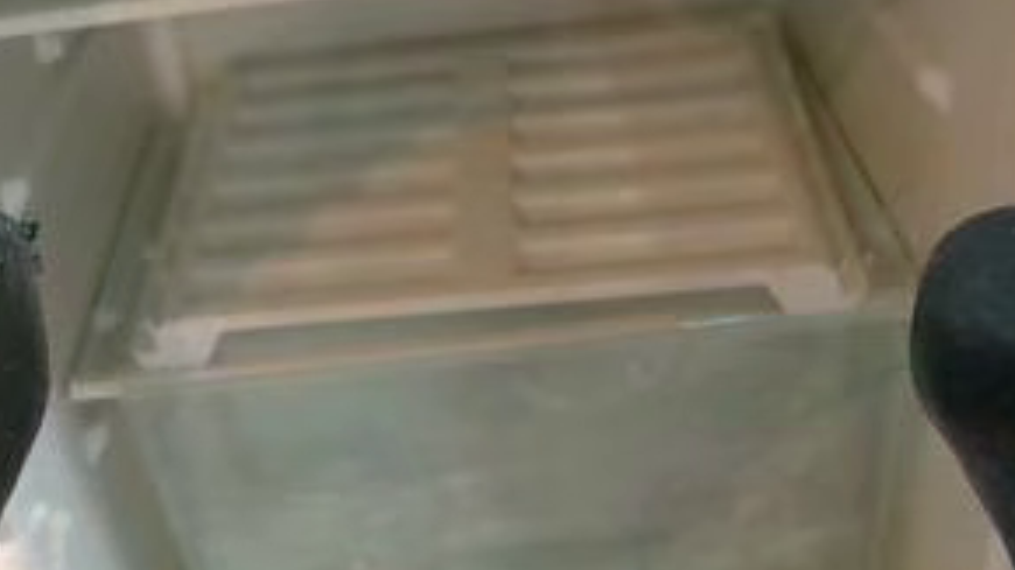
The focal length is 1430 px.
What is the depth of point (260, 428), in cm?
62.6
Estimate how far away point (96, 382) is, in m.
0.609
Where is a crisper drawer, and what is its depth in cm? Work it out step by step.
Pixel: (680, 484)
Edge pixels: (179, 539), (899, 466)
Span in pixels = sqrt((899 - 179)^2 + (539 - 466)^2) = 724 px
Actual span: about 33.1 cm
Distance from the camera = focal length * actual span / span in pixels = 1430 * 33.1 / 724 = 65.4 cm
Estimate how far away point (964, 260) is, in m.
0.100
